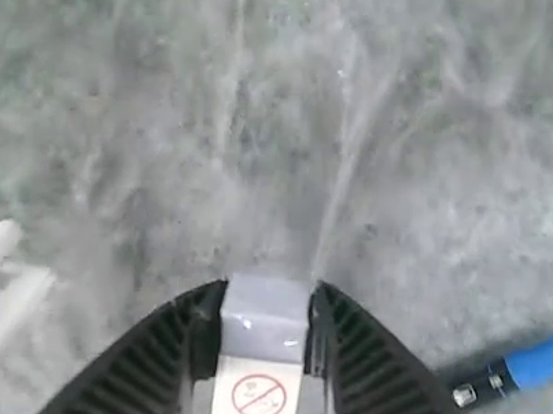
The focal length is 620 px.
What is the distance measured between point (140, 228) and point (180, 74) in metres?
0.05

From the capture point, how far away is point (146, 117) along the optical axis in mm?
176

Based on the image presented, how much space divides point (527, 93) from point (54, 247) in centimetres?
14.5

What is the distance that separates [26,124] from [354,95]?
3.72 inches

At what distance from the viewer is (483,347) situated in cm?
18.5

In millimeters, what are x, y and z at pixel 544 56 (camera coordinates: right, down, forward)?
(69, -39, 158)

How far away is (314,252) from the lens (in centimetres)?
18.3

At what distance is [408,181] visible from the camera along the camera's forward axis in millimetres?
172

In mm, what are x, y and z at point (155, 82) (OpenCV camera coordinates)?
(-33, -34, 173)

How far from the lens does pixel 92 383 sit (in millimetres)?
99

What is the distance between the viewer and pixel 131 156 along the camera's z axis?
18.1cm

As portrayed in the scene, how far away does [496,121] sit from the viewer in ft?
0.54

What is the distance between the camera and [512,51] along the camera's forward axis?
0.16m

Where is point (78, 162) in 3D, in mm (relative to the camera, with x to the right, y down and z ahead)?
(-58, -13, 183)

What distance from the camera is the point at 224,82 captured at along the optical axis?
0.560 ft

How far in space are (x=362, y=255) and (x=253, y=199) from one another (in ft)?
0.12

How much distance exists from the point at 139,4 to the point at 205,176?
0.05 metres
